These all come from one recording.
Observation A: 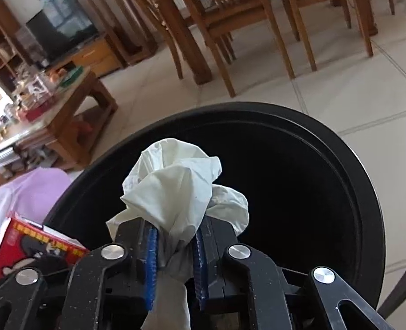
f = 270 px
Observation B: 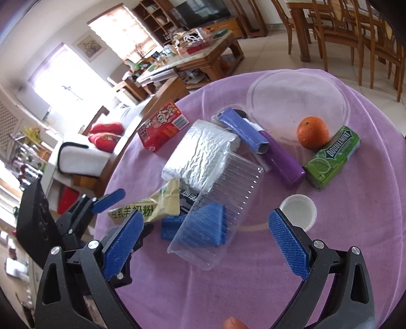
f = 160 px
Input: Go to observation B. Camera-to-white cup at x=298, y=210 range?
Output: About 0.13m
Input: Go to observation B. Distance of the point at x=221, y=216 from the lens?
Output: About 0.16m
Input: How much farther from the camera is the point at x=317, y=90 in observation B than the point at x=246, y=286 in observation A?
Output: 0.10m
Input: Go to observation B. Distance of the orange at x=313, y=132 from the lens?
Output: About 0.14m
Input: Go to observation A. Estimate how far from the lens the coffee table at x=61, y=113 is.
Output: About 1.69m
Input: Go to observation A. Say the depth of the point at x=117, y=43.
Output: About 2.90m
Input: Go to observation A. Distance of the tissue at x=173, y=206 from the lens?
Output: About 0.11m
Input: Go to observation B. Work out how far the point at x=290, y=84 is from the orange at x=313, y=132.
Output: About 0.13m
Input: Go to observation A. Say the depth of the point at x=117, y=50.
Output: About 3.00m
